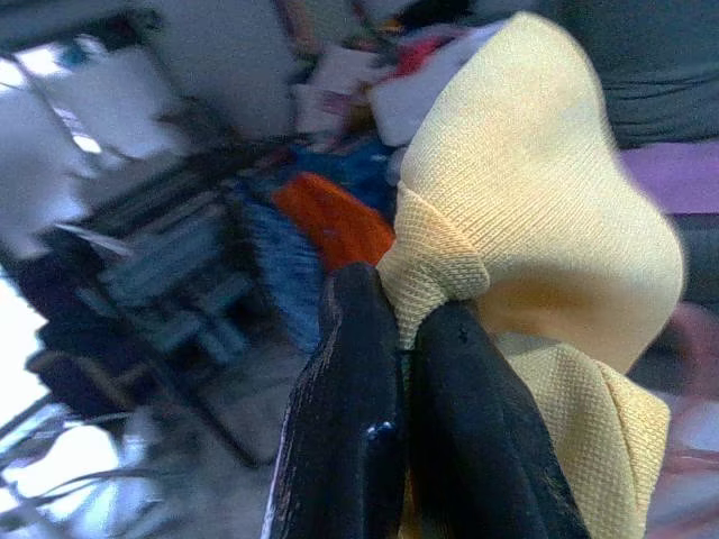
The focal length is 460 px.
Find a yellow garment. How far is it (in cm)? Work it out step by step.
Position in the image: (522, 221)
Endpoints: (441, 93), (646, 510)
Size in the image = sqrt((646 - 441)^2 + (510 - 93)^2) = 465 px
Actual size ≈ 8.4 cm
Depth = focal length * actual size / size in the image = 460 * 8.4 / 465 = 8.3 cm
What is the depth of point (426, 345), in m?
0.067
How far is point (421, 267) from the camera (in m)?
0.074
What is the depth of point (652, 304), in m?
0.101
